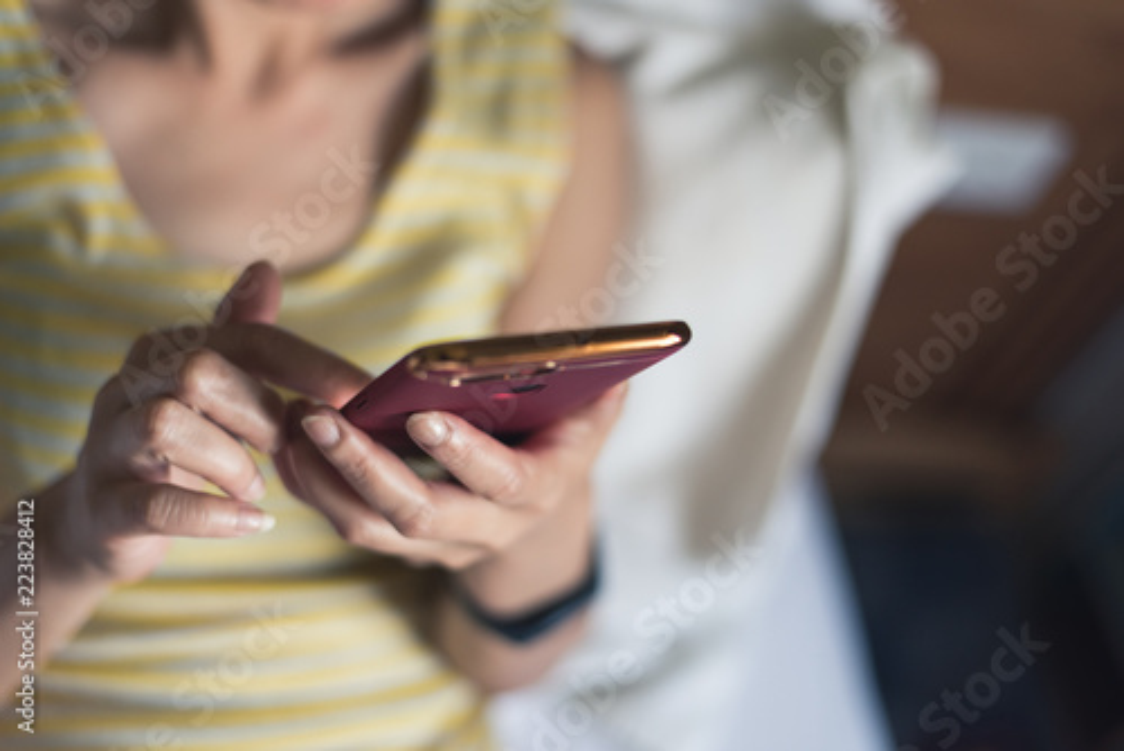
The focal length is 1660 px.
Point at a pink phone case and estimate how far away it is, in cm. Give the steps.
Location: (495, 396)
Edges: (347, 414), (689, 338)
Apparent size = √((689 - 347)² + (414 - 338)²) = 350 px
Physical size ≈ 12.0 cm
Distance from the camera = focal length × physical size / apparent size = 1660 × 12.0 / 350 = 56.9 cm
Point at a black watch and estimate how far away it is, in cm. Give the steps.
Location: (538, 614)
Edges: (479, 623), (599, 587)
Apparent size = √((599 - 479)² + (623 - 587)²) = 125 px
Physical size ≈ 6.1 cm
Distance from the camera = focal length × physical size / apparent size = 1660 × 6.1 / 125 = 81.0 cm
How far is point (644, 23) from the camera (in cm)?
97.7
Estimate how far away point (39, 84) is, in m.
0.742
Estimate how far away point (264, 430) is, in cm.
60.4
